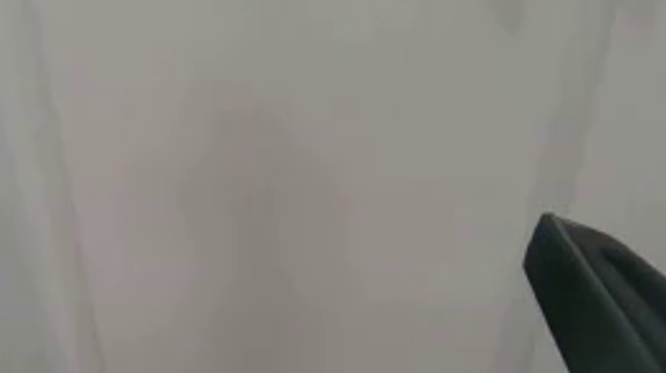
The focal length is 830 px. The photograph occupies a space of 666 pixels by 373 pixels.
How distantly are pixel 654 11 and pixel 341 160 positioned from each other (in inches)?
9.40

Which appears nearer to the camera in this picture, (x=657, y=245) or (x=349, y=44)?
(x=349, y=44)

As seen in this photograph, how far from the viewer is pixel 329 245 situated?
731 mm

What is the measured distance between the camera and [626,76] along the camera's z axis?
0.65 meters

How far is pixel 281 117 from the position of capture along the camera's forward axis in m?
0.66

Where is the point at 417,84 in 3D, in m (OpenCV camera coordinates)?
(0.059, -0.075, 0.647)

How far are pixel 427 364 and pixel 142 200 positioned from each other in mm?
324

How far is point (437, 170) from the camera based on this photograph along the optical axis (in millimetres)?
689

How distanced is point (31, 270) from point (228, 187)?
0.707 feet

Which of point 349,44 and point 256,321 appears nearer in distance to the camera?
point 349,44

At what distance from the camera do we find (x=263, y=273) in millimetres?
749

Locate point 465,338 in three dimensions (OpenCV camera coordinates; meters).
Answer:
(0.122, 0.145, 0.793)

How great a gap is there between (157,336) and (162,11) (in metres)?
0.34

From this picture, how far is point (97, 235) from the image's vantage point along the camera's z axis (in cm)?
72.5

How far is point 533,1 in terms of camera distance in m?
0.61

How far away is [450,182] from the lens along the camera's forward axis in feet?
2.28

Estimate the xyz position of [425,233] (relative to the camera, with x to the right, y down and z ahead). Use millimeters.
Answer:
(75, 41, 724)

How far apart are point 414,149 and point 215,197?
6.69 inches

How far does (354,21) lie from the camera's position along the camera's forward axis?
24.33 inches

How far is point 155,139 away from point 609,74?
0.35 meters
